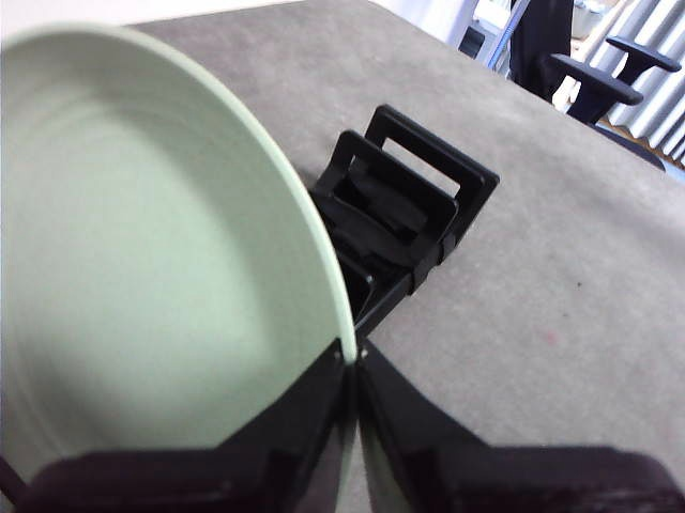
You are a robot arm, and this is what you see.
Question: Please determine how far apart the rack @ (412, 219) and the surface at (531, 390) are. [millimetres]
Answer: About 150mm

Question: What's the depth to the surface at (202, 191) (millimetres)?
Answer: About 153mm

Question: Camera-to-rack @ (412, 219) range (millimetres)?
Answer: About 376mm

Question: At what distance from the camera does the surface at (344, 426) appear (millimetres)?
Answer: About 115mm

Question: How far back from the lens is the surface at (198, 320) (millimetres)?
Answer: About 159mm

